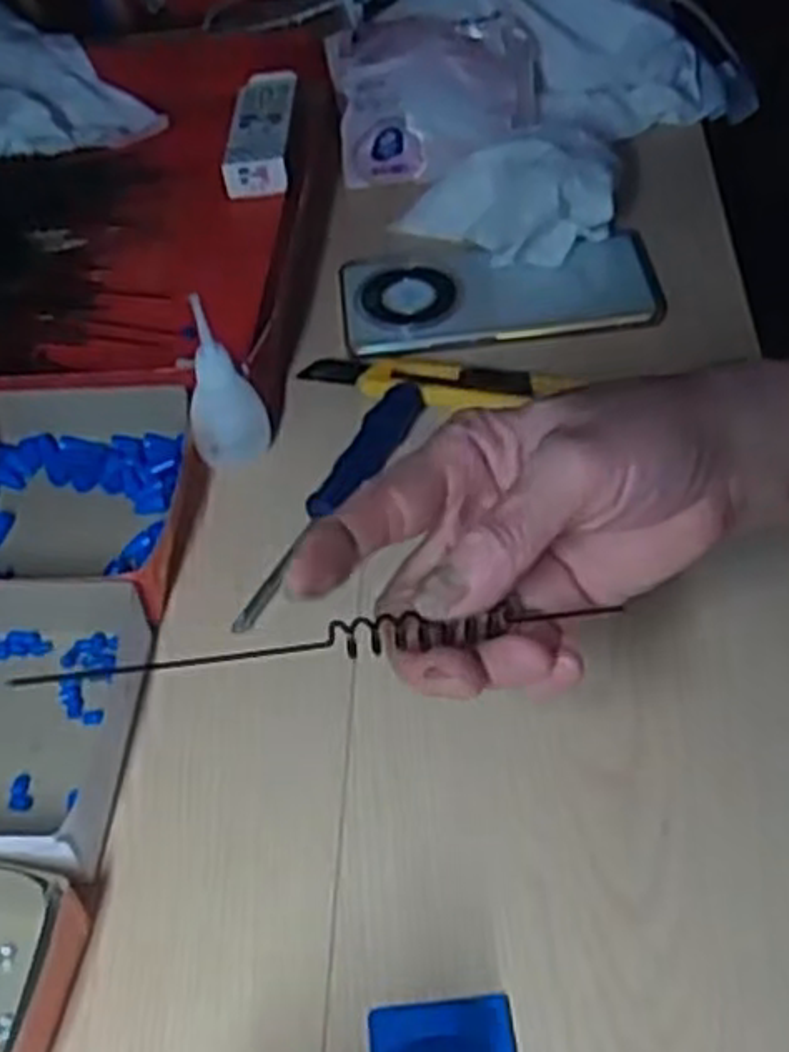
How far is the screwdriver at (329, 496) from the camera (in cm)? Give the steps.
Edges: (414, 385), (243, 632)
Physical size across the view ≈ 13.7 cm
Size in the image = √((414 - 243)² + (632 - 385)²) = 300 px
Focal length ≈ 1120 px
Depth = focal length × physical size / size in the image = 1120 × 13.7 / 300 = 51.1 cm
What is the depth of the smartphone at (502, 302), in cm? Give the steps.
Edges: (343, 310), (654, 273)
Physical size across the view ≈ 17.3 cm
Size in the image = √((654 - 343)² + (310 - 273)²) = 313 px
Depth = focal length × physical size / size in the image = 1120 × 17.3 / 313 = 61.9 cm
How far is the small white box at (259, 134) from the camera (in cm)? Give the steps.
Edges: (265, 72), (253, 199)
Physical size across the view ≈ 8.4 cm
Size in the image = √((265 - 253)² + (199 - 72)²) = 128 px
Depth = focal length × physical size / size in the image = 1120 × 8.4 / 128 = 73.5 cm
